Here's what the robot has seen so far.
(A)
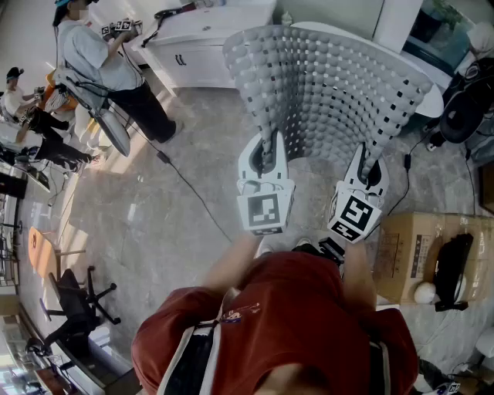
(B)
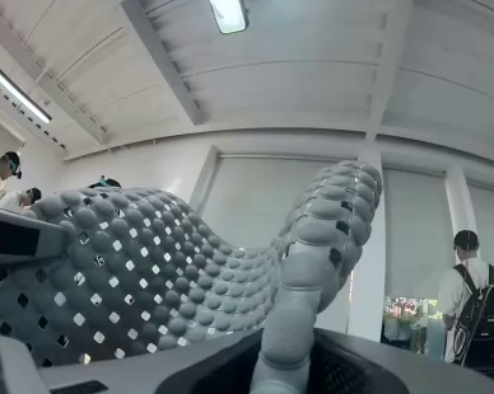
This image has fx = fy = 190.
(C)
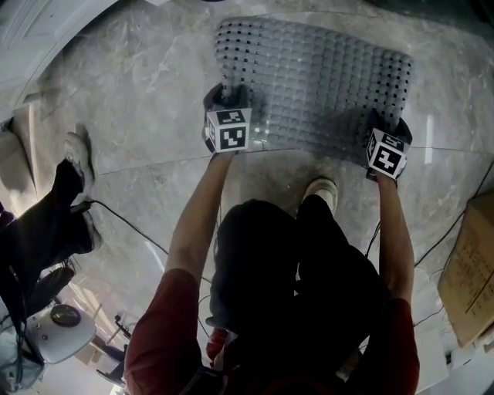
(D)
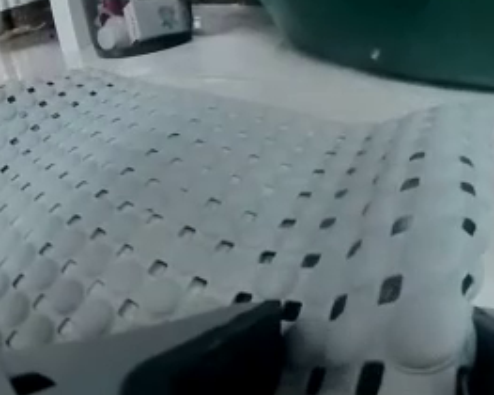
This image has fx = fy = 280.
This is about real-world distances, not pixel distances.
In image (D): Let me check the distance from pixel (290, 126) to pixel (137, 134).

0.3 feet

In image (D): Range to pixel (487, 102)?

0.9 feet

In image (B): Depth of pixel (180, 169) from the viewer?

7.4 feet

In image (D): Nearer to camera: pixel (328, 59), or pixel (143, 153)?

Pixel (143, 153)

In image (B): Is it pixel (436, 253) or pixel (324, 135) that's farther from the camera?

Pixel (324, 135)

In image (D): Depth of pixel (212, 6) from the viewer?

2.7 feet

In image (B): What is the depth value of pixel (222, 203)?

6.6 feet

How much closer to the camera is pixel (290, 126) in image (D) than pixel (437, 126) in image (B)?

3.8 feet

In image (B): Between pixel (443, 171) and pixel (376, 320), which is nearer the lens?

Pixel (376, 320)

